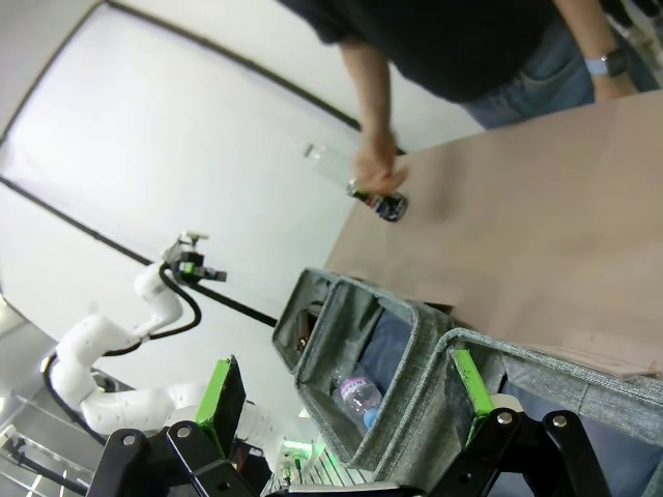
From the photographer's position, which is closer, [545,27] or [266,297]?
[545,27]

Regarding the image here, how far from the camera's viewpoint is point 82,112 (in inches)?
51.80

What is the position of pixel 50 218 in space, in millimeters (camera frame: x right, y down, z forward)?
(-1223, -161, 1306)

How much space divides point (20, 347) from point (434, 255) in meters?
3.95

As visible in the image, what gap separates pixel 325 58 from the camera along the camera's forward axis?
5.137 feet

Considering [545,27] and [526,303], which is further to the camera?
[545,27]

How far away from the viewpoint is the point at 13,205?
1250 mm

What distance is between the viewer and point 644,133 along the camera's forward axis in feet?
1.00

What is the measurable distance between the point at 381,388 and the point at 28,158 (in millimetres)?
1636

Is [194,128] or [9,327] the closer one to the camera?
[194,128]

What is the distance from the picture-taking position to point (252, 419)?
905 millimetres

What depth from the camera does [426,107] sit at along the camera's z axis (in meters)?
1.61

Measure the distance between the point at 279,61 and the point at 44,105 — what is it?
44.61 inches

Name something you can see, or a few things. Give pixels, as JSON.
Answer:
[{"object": "dark can", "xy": [381, 202]}]

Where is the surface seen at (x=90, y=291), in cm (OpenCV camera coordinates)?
(-109.0, 16.0, 145.4)

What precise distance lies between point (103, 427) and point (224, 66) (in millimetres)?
1603

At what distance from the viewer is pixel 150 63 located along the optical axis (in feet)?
4.81

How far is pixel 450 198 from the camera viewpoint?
66.0 centimetres
